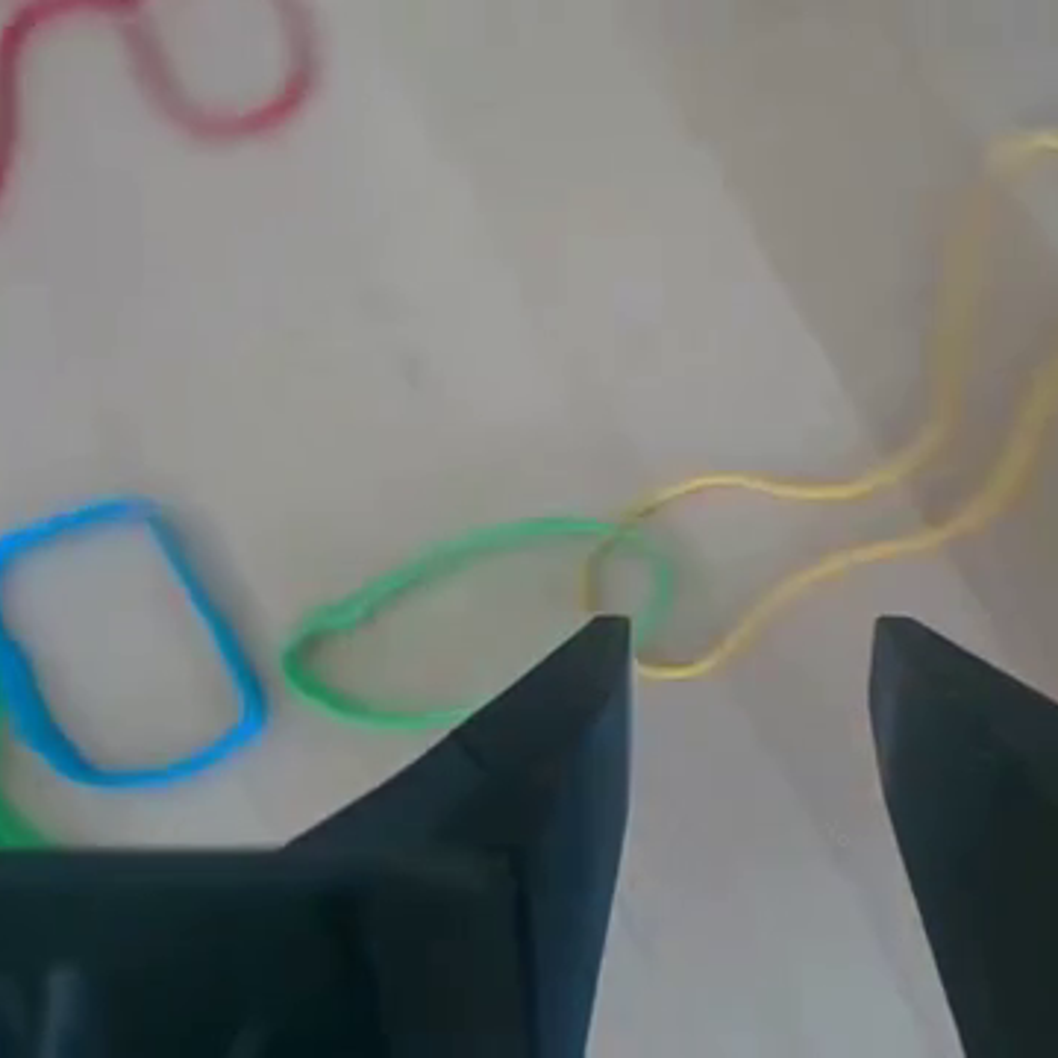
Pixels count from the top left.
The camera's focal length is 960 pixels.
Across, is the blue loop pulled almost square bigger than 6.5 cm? Nope
